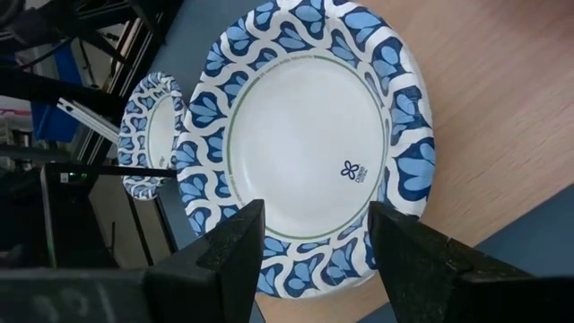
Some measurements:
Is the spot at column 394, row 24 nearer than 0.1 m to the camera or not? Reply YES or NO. NO
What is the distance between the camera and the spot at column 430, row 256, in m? Somewhere near 0.064 m.
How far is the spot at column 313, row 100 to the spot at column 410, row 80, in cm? 8.1 cm or so.
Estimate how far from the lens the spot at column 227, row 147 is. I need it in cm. 23.1 cm, roughly.
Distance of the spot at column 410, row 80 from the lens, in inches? Depth: 5.1 in.
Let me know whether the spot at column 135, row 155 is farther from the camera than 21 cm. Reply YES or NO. YES
